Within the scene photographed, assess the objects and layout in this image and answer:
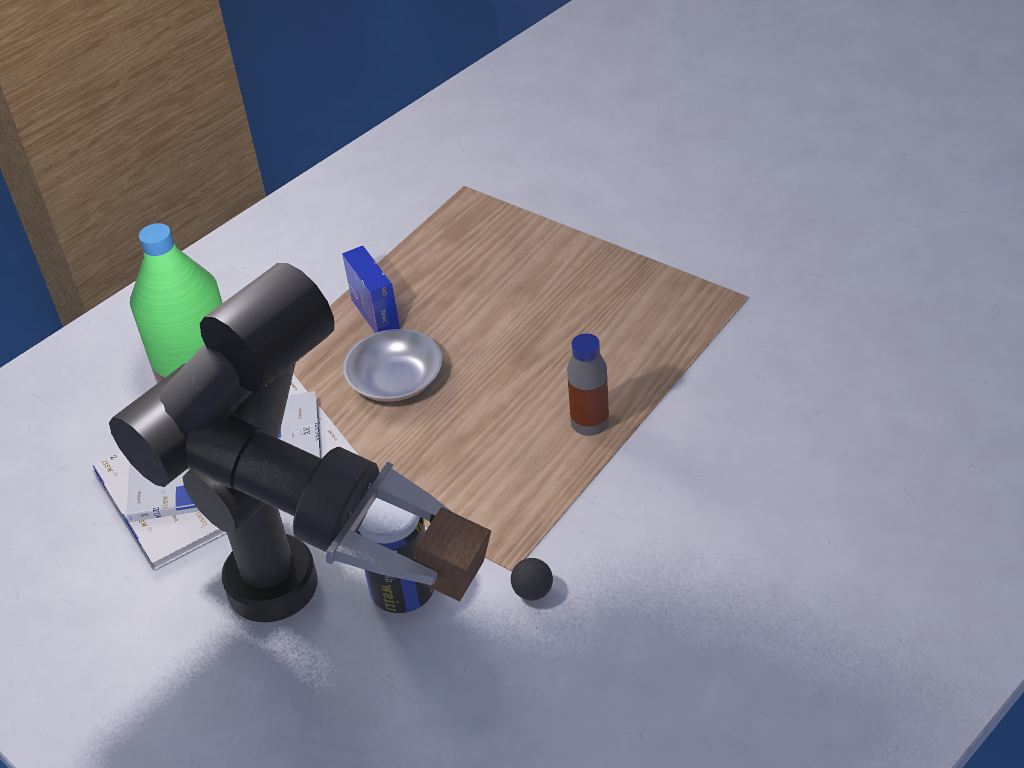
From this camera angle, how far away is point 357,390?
66.78 inches

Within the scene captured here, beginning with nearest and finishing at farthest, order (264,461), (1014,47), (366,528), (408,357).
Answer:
(264,461), (366,528), (408,357), (1014,47)

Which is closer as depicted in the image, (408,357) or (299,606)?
(299,606)

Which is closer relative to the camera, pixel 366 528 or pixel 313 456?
pixel 313 456

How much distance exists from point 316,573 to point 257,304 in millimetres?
468

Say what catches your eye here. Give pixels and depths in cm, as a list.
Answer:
- box [370, 290]: 174.0 cm
- ball [531, 579]: 147.8 cm

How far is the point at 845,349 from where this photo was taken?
1.725 metres

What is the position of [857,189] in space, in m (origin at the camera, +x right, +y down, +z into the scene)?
(0.447, -0.252, 1.928)

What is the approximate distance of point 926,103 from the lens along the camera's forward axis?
2048 millimetres

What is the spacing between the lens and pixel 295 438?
5.429 feet

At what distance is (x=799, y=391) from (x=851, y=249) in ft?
0.847

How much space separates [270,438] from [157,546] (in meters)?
0.413

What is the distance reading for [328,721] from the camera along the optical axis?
1.425 meters

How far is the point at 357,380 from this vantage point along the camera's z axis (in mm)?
1730

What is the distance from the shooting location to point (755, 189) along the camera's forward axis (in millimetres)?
1944

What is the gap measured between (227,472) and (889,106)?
3.977ft

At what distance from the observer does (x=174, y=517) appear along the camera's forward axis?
1602 mm

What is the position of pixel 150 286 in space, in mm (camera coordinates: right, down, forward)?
(-351, -95, 1446)
